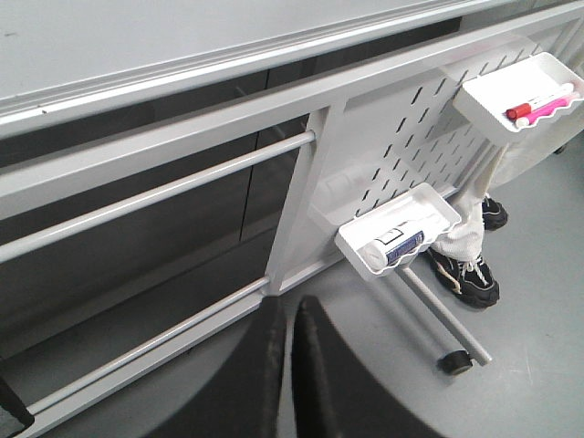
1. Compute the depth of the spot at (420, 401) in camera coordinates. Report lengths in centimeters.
approximately 101.1 cm
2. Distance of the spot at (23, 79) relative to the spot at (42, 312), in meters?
approximately 0.732 m
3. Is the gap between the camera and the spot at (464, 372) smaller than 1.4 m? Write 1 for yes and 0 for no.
1
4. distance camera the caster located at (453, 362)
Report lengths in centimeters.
approximately 104.7 cm
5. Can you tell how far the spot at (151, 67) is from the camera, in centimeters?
approximately 24.0 cm
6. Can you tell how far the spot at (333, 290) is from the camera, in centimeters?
approximately 114.3 cm
